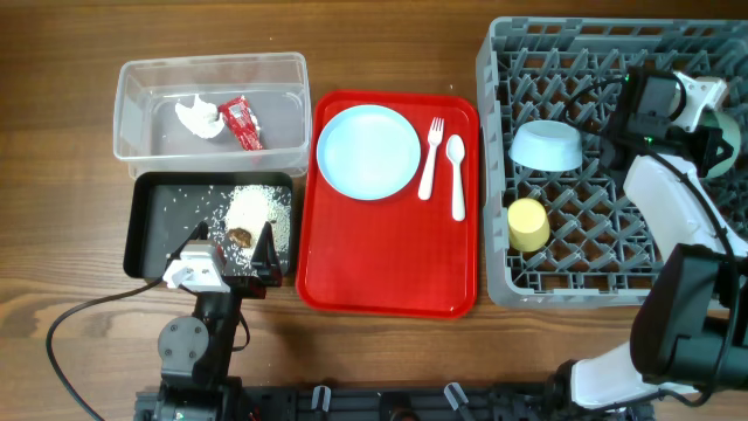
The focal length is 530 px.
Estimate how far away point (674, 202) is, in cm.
52.4
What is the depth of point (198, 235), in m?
0.746
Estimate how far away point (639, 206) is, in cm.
59.1
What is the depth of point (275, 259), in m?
0.737
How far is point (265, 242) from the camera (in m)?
0.712
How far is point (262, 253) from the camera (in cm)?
69.7
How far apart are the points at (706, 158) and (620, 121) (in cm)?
12.4
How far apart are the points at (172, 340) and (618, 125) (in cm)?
60.4
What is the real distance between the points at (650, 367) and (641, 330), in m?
0.039
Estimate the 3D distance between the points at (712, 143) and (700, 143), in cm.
1.3
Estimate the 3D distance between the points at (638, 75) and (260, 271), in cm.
54.0
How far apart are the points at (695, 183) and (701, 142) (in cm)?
17.5
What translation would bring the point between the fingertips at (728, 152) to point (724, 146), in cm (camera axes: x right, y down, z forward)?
-1.7, -0.7, -1.5
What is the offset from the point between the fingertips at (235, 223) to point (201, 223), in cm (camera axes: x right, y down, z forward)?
-4.8, 0.0, 0.1
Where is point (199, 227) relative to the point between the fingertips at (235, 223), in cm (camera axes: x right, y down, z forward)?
-4.9, 0.5, -0.6
